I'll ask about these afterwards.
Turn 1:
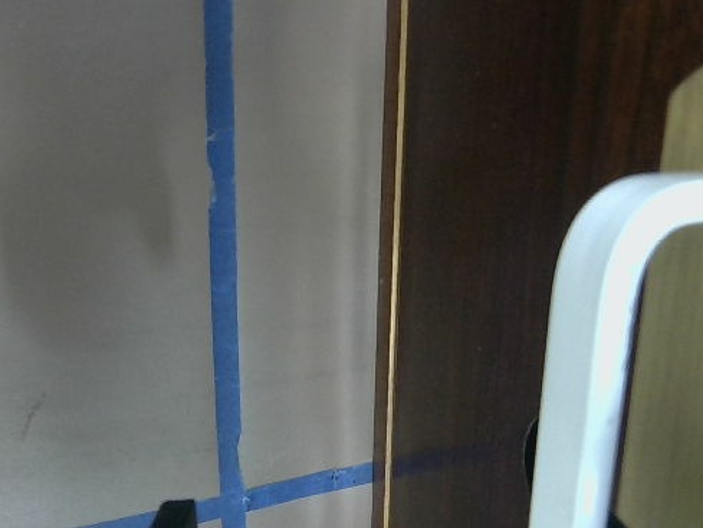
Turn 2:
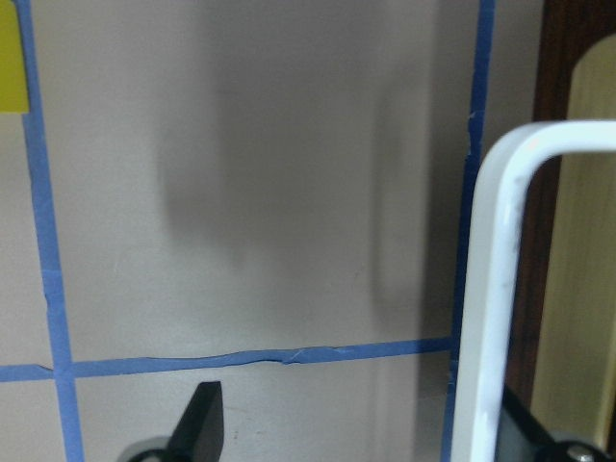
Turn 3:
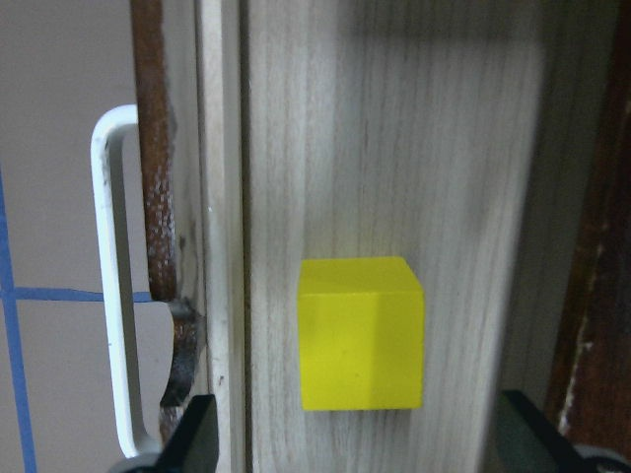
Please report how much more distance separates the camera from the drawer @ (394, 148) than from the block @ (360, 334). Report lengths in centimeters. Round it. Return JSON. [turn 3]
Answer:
{"result_cm": 3}
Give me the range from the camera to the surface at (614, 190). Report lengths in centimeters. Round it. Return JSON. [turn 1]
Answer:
{"result_cm": 12}
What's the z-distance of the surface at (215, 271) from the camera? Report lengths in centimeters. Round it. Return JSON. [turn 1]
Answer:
{"result_cm": 25}
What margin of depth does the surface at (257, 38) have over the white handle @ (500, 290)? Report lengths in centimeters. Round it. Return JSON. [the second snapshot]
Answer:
{"result_cm": 9}
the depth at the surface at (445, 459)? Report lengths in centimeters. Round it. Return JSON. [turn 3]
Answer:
{"result_cm": 25}
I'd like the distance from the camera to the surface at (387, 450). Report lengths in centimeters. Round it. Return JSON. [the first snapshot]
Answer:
{"result_cm": 28}
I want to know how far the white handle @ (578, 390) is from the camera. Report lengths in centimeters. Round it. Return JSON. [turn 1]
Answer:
{"result_cm": 12}
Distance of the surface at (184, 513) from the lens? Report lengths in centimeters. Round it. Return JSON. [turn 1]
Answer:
{"result_cm": 14}
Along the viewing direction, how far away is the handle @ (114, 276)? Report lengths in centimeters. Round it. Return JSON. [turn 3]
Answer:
{"result_cm": 19}
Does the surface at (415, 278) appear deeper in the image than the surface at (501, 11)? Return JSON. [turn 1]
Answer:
{"result": true}
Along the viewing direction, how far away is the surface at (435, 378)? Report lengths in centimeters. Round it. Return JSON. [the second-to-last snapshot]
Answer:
{"result_cm": 30}
